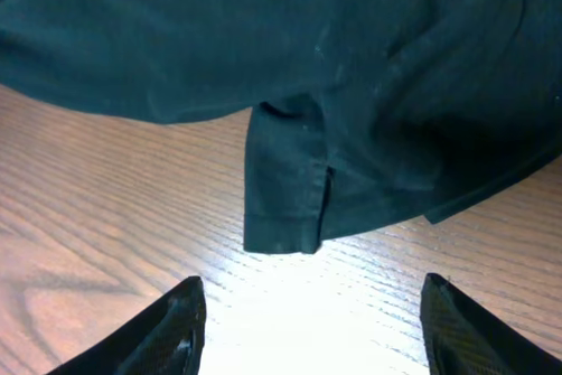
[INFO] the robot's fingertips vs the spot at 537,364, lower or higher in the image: Higher
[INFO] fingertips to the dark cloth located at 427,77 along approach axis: 90mm
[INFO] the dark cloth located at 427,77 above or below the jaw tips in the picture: Above
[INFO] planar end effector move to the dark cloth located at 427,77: Right: 51mm / up: 43mm
